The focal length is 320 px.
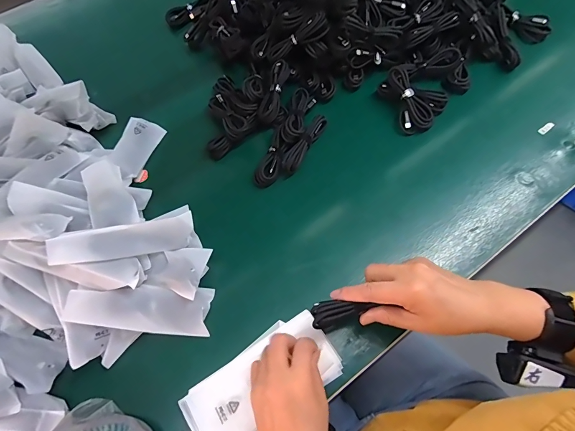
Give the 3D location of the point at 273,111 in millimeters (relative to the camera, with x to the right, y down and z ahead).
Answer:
(-22, -164, 511)

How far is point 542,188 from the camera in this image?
458 millimetres

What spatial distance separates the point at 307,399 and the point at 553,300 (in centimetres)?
25.4

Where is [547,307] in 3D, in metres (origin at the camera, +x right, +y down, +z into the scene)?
(0.247, 0.087, 0.309)

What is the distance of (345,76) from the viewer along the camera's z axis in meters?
0.557

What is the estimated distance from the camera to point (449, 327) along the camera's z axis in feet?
1.018

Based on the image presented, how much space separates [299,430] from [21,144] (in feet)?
1.658

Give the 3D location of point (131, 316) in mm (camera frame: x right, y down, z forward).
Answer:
(-181, 117, 376)

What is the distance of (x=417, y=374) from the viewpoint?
46.6cm

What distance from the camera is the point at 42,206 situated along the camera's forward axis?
1.319 feet

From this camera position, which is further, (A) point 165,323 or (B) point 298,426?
(A) point 165,323

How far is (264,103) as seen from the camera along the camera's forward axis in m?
0.521

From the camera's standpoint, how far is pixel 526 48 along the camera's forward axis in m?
0.578

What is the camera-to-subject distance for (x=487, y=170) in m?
0.475

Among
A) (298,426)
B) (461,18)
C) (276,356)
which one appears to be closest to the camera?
(298,426)

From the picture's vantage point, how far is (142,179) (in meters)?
0.507

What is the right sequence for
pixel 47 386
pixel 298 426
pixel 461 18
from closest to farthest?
pixel 298 426 → pixel 47 386 → pixel 461 18

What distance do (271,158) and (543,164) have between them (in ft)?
1.299

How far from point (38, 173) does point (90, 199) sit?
8.0 cm

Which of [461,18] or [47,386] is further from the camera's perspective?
[461,18]

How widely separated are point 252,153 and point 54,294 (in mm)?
330

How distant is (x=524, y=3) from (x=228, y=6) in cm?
149.8

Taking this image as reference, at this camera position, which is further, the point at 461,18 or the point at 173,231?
the point at 461,18
